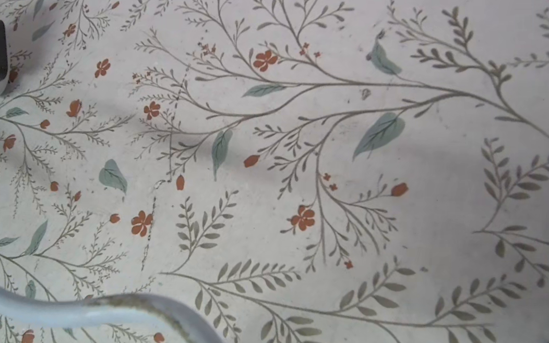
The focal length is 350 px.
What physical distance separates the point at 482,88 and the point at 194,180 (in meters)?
0.169

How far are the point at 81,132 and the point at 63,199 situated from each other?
0.053m

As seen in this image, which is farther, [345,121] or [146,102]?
[146,102]

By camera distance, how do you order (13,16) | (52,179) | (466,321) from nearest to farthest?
(466,321) → (52,179) → (13,16)

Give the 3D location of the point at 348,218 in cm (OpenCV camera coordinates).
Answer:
(3.8, 2.4, 19.5)

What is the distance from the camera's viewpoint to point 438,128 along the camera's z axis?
20.0 centimetres

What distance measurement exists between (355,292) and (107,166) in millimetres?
190

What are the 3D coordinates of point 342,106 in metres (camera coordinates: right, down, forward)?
(0.039, -0.036, 0.218)

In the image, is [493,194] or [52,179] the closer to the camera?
[493,194]

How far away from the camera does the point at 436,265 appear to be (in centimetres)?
17.7

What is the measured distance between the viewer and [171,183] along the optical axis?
23.0 centimetres

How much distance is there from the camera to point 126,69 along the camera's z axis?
0.918 feet

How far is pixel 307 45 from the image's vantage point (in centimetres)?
24.0

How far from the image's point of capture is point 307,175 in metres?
0.208

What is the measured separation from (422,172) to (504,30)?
8.6cm

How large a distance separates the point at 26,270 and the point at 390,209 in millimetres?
255

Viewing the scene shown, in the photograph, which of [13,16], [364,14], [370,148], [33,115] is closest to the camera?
[370,148]

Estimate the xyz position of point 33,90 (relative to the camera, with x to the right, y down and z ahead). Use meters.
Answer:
(-0.227, -0.072, 0.305)

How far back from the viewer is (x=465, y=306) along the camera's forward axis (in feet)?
0.554

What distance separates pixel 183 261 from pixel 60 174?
13.5 cm

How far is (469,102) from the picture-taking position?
0.201 meters

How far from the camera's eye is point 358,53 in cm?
22.8
